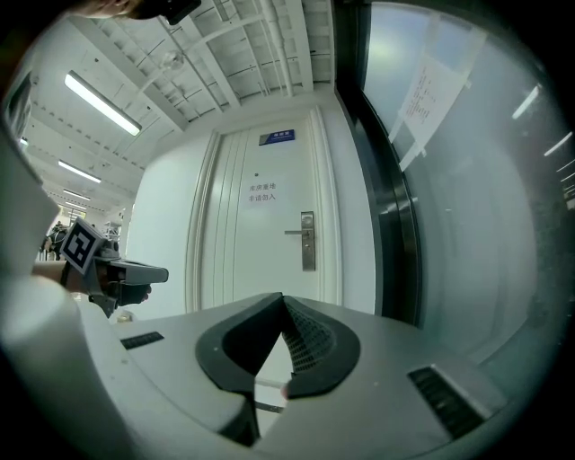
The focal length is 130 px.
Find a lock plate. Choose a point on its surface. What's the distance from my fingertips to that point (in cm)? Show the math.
Where the fingertips would meet: at (277, 291), depth ≈ 10.7 cm
Lock plate: at (308, 241), depth ≈ 75.7 cm
Forward = object depth - fingertip depth = 75.7 - 10.7 = 65.0 cm
Right of the fingertips ≈ 13.5 cm
Down from the fingertips ≈ 2.5 cm
Total distance = √(forward² + right² + down²) = √(65.0² + 13.5² + 2.5²) = 66.4 cm
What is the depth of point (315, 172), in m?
0.812
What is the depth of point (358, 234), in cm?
68.2
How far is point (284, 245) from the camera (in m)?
0.787
